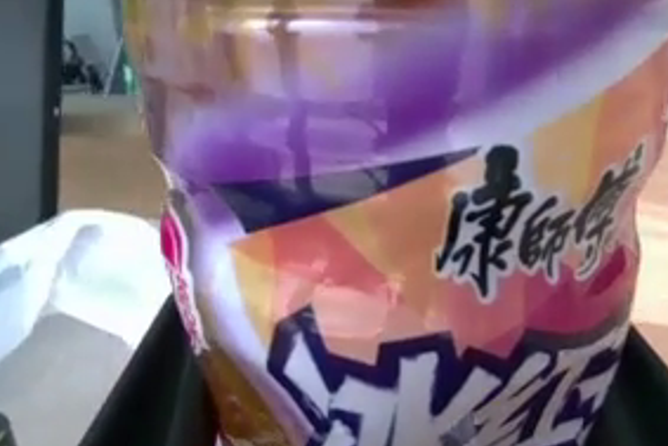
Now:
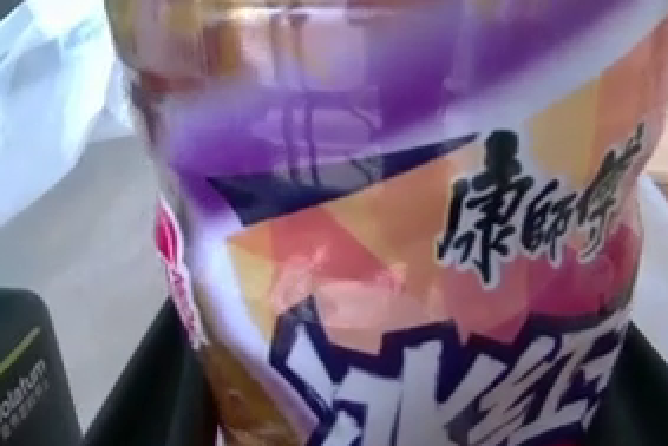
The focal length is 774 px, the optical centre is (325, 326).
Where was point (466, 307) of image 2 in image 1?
moved
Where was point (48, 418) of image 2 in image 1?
out of view
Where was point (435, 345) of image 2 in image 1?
moved
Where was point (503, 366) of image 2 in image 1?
on the gripper
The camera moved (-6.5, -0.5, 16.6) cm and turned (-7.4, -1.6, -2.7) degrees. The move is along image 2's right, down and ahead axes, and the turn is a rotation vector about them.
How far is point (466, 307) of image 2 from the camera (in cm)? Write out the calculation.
Match in image 1: it moved, so can't triangulate
Estimated depth ≈ 7.5 cm
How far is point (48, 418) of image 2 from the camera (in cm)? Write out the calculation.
Match in image 1: out of view, so can't triangulate
Estimated depth ≈ 15.8 cm
